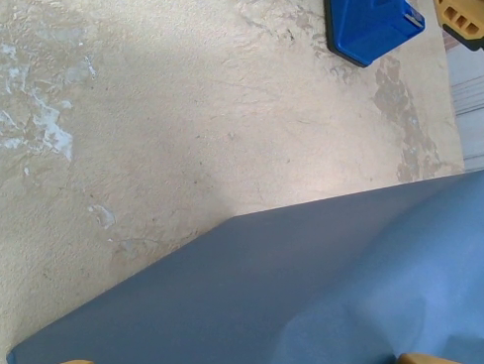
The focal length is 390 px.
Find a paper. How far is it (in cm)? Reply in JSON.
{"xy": [303, 324], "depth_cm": 8.6}
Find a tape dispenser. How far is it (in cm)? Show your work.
Location: (372, 22)
Edge pixels: (326, 32), (422, 32)
Apparent span = 422 − 326 = 96 px
Real span ≈ 8.2 cm
Distance = focal length × real span ÷ apparent span = 390 × 8.2 ÷ 96 = 33.3 cm
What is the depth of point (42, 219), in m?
0.179
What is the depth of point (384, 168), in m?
0.404
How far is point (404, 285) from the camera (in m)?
0.099
